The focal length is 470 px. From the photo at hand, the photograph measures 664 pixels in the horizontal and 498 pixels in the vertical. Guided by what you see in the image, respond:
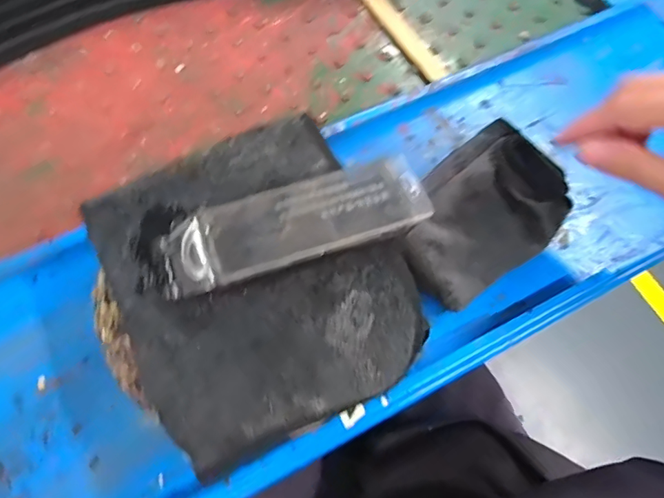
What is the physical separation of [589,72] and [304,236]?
13.63 inches

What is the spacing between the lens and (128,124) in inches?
15.30

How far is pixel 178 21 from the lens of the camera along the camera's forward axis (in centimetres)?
44.0

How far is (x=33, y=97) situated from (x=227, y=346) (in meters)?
0.31

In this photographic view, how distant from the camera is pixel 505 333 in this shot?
12.64 inches

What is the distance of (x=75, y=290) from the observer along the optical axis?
31.8cm

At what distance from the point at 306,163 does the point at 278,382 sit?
13.3 centimetres

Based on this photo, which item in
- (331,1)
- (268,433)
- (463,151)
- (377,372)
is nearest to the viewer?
(268,433)

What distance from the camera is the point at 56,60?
0.41 meters

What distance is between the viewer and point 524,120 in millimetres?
415

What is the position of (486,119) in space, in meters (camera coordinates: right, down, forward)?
(0.128, -0.108, 0.406)

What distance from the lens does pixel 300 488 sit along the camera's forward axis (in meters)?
0.47

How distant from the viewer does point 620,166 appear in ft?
0.90

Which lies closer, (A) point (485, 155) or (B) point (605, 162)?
(B) point (605, 162)

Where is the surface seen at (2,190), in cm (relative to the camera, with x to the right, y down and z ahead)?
(-25.8, -4.6, 35.2)

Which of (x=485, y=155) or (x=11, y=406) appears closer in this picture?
(x=11, y=406)

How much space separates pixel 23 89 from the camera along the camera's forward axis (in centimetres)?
39.4

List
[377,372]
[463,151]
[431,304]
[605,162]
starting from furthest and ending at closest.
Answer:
[463,151]
[431,304]
[605,162]
[377,372]

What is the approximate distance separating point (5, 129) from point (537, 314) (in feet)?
1.43

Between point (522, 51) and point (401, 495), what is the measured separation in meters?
0.42

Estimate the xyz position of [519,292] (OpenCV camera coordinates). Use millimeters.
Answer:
(132, 31, 347)

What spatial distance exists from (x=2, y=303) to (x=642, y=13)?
607 mm

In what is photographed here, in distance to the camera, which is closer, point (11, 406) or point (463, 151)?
point (11, 406)
